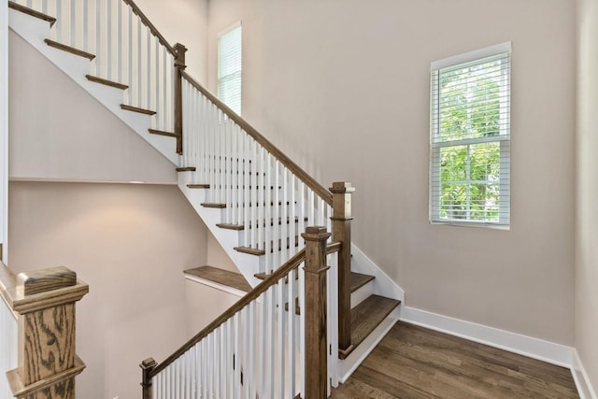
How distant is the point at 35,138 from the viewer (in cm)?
230

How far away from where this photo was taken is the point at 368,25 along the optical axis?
3109 millimetres

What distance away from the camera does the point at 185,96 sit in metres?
3.23

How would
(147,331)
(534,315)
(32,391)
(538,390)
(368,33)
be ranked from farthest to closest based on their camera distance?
(147,331), (368,33), (534,315), (538,390), (32,391)

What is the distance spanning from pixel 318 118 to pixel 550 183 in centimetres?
225

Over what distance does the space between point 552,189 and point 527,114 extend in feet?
1.96

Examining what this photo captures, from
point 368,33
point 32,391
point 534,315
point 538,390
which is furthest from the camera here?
point 368,33

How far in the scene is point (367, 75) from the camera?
3127 mm

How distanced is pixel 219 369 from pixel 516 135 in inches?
112

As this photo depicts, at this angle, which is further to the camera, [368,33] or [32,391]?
[368,33]

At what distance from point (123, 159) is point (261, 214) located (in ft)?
4.77

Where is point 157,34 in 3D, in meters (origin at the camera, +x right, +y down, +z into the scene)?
(-1.45, -1.70, 3.07)

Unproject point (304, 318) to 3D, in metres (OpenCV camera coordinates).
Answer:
(0.03, 0.71, 1.80)

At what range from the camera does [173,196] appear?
14.1 ft

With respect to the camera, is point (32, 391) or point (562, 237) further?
point (562, 237)

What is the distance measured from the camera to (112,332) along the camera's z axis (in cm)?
369

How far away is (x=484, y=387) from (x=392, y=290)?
1094 millimetres

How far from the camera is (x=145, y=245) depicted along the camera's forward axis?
3.98 m

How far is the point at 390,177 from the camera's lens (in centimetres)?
298

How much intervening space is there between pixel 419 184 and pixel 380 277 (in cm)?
100

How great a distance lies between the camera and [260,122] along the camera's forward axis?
13.6ft

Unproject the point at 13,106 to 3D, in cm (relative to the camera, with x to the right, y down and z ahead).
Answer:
(-208, -68, 219)

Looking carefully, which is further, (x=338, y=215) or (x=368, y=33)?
(x=368, y=33)
